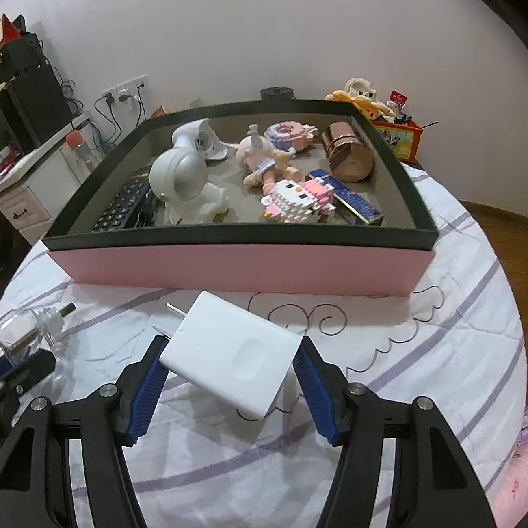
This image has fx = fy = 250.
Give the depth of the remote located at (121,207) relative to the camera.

22.6 cm.

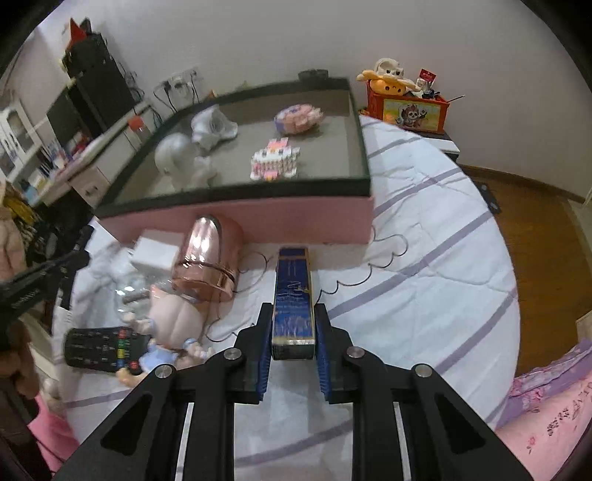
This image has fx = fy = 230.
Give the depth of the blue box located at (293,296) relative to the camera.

11.0 cm.

